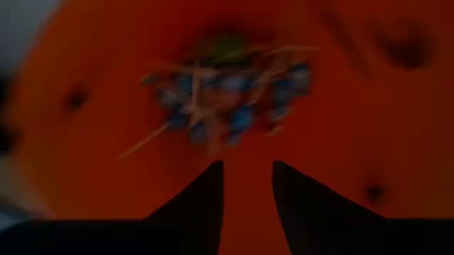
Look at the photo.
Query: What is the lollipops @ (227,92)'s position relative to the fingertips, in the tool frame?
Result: 1.2 centimetres left, 2.0 centimetres up, 9.2 centimetres forward
